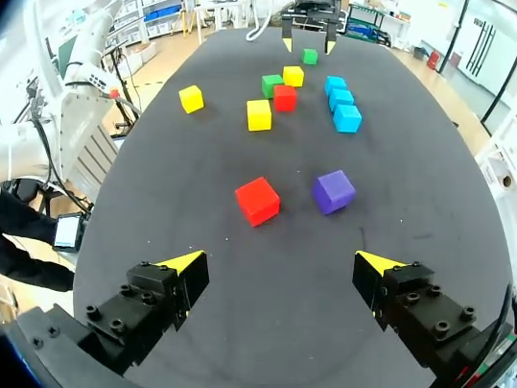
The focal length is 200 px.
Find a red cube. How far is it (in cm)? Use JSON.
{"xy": [257, 199], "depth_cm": 17.7}
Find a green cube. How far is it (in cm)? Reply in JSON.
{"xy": [270, 80], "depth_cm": 29.6}
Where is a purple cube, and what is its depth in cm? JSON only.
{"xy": [334, 190], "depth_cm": 18.7}
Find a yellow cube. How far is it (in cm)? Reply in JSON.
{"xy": [191, 96], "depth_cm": 26.5}
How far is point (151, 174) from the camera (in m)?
0.22
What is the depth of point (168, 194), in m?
0.20
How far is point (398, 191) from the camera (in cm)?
22.9
